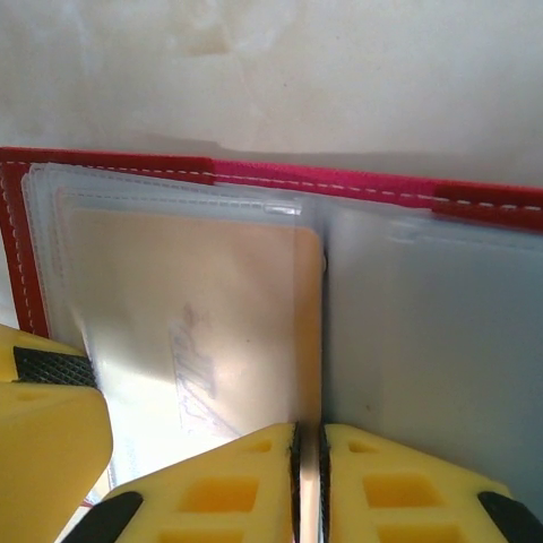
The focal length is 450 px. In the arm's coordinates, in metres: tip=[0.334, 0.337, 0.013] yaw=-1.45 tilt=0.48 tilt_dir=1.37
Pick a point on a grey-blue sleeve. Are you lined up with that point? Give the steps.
Grey-blue sleeve: at (502, 339)
Going straight down, the gripper lands at: (313, 444)
Gap right in the image ≈ 0.034 m
Gap up in the image ≈ 0.031 m
Image right, in the arm's axes = (cos(yaw), sin(yaw)) = (cos(-1.45), sin(-1.45)) = (0.121, -0.993)
Image up, in the arm's axes = (-sin(yaw), cos(yaw)) = (0.993, 0.121)
Move = gap right × image right + gap up × image up = 0.034 × (0.121, -0.993) + 0.031 × (0.993, 0.121) = (0.035, -0.030) m
Target = tip + move = (0.334, 0.337) + (0.035, -0.030) = (0.369, 0.307) m
Length of the move = √(0.035² + (-0.030)²) = 0.046 m
Lined up (within 0.02 m)? 0.046 ≥ 0.02, so no
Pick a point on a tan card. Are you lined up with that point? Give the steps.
Tan card: at (191, 317)
Going straight down, the gripper lands at: (313, 444)
Gap right in the image ≈ -0.027 m
Gap up in the image ≈ 0.025 m
Image right, in the arm's axes = (cos(yaw), sin(yaw)) = (cos(-1.45), sin(-1.45)) = (0.121, -0.993)
Image up, in the arm's axes = (-sin(yaw), cos(yaw)) = (0.993, 0.121)
Move = gap right × image right + gap up × image up = -0.027 × (0.121, -0.993) + 0.025 × (0.993, 0.121) = (0.022, 0.030) m
Target = tip + move = (0.334, 0.337) + (0.022, 0.030) = (0.356, 0.367) m
Length of the move = √(0.022² + 0.030²) = 0.037 m
Lined up (within 0.02 m)? 0.037 ≥ 0.02, so no
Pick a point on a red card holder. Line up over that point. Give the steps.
Red card holder: at (321, 178)
Going straight down, the gripper lands at: (313, 444)
Gap right in the image ≈ 0.002 m
Gap up in the image ≈ 0.055 m
Image right, in the arm's axes = (cos(yaw), sin(yaw)) = (cos(-1.45), sin(-1.45)) = (0.121, -0.993)
Image up, in the arm's axes = (-sin(yaw), cos(yaw)) = (0.993, 0.121)
Move = gap right × image right + gap up × image up = 0.002 × (0.121, -0.993) + 0.055 × (0.993, 0.121) = (0.055, 0.005) m
Target = tip + move = (0.334, 0.337) + (0.055, 0.005) = (0.389, 0.342) m
Length of the move = √(0.055² + 0.005²) = 0.055 m
Lined up before the move (within 0.02 m)? 0.055 ≥ 0.02, so no
